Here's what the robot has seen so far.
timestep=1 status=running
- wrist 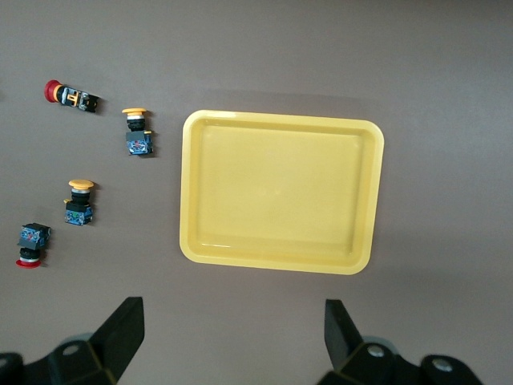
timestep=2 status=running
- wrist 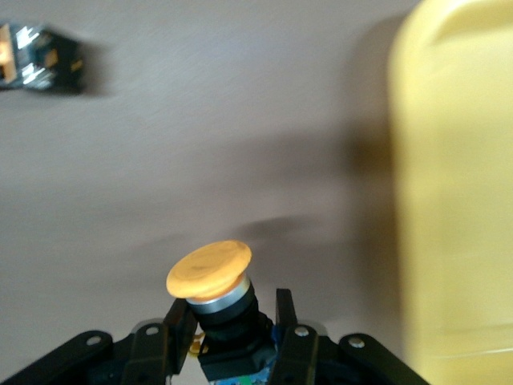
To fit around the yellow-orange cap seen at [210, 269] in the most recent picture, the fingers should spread 1.5 inches.
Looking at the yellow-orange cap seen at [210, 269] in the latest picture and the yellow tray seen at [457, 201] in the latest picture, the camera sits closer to the yellow-orange cap.
